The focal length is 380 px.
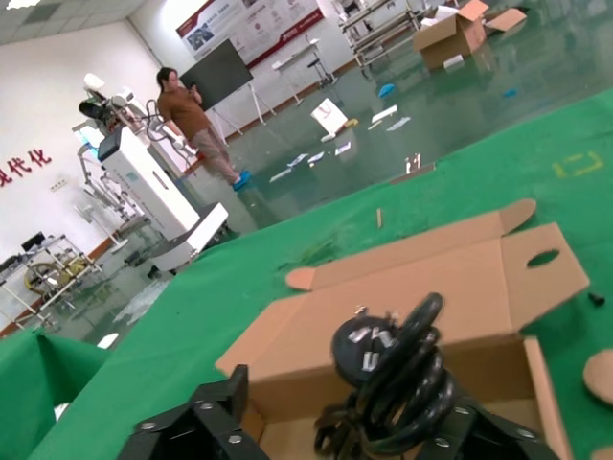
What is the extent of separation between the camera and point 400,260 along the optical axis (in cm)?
42.8

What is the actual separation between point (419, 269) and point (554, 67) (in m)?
2.962

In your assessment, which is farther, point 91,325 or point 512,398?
point 91,325

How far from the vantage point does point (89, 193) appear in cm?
591.4

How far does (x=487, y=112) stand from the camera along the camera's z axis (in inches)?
100.29

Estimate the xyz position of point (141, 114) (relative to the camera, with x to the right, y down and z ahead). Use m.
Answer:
(-1.295, -0.913, 2.887)

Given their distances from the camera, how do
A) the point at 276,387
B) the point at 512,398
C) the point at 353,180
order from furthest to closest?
1. the point at 353,180
2. the point at 276,387
3. the point at 512,398

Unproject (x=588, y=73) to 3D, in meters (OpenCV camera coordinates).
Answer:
(1.721, -0.978, 2.279)

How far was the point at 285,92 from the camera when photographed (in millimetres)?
7171

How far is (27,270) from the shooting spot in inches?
184.25

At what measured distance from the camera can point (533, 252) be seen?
300 millimetres

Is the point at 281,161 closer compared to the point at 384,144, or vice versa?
the point at 384,144

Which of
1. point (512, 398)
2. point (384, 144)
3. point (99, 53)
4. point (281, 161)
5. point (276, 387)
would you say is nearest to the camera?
point (512, 398)

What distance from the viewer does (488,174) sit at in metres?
0.474

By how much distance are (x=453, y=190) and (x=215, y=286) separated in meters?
0.425

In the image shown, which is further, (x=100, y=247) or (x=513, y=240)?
(x=100, y=247)

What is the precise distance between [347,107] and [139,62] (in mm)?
4750

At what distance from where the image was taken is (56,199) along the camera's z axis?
18.029 ft

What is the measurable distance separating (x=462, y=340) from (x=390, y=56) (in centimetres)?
660.4

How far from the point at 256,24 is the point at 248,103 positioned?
4.645 ft

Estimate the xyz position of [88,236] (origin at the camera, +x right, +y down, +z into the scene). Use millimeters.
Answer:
(-3379, 58, 5724)

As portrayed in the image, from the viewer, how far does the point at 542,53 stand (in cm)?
288.1

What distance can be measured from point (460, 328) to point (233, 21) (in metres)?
7.535
